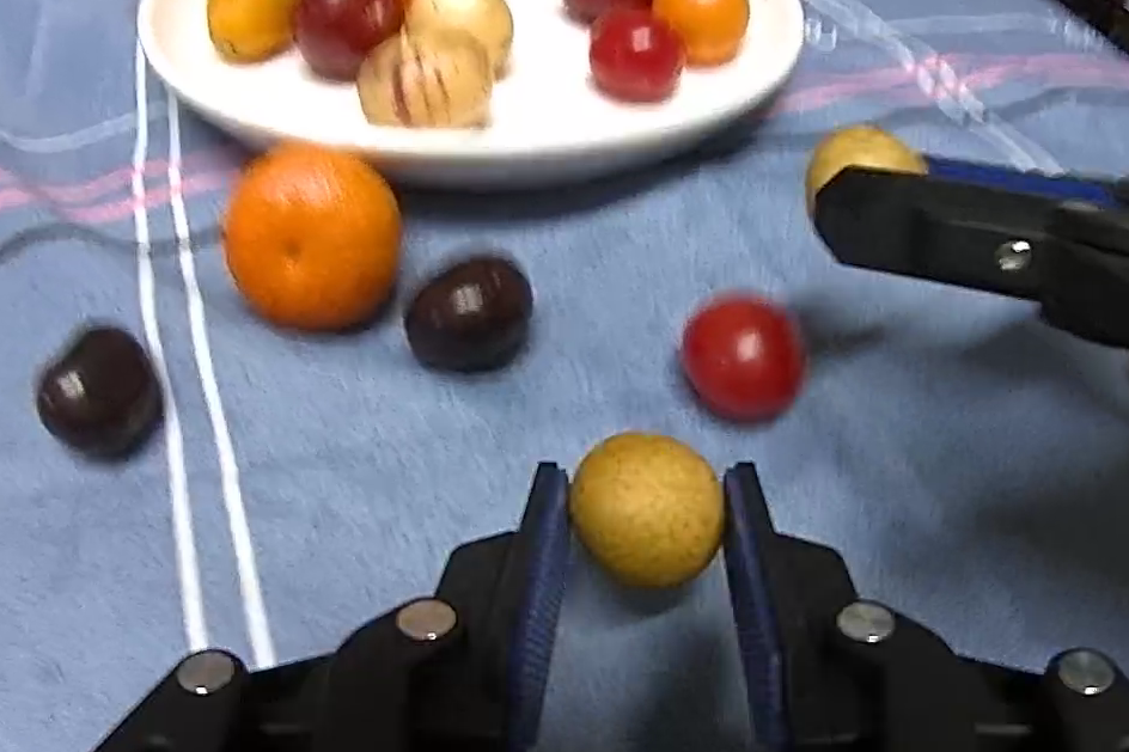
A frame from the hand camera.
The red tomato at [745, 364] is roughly 29 mm across.
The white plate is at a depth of 185 mm.
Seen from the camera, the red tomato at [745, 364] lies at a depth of 163 mm.
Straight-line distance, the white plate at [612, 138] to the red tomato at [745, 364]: 67 mm.
